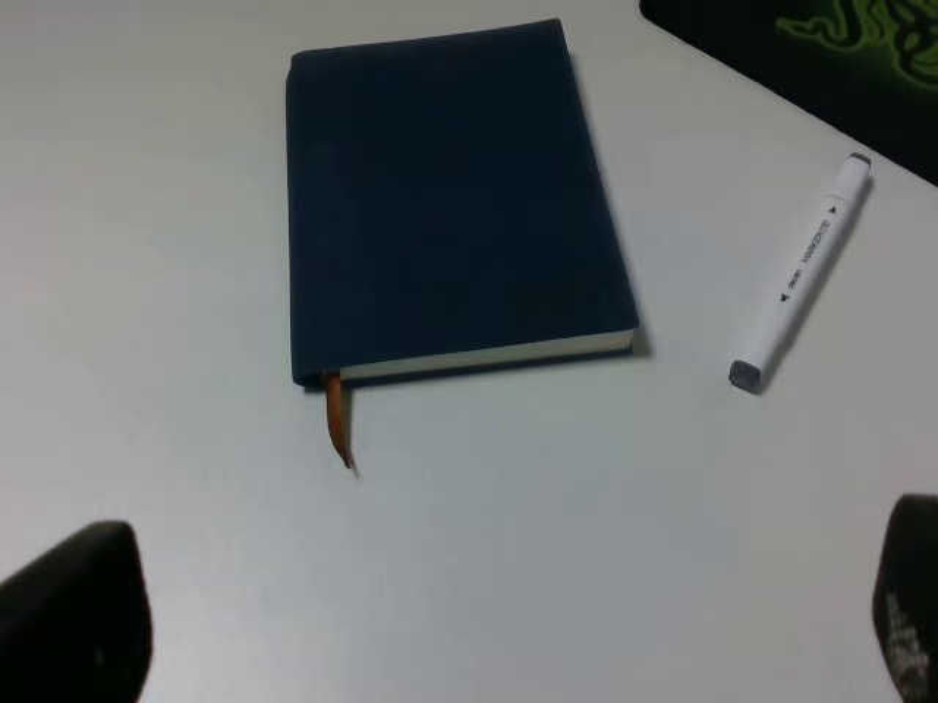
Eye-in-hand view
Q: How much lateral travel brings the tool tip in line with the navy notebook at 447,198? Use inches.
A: left 0.6
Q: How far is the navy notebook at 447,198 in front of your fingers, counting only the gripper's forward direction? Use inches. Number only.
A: 13.1
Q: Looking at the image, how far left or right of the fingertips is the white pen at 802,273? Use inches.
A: right 6.0
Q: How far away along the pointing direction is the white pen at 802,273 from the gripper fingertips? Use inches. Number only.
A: 11.8
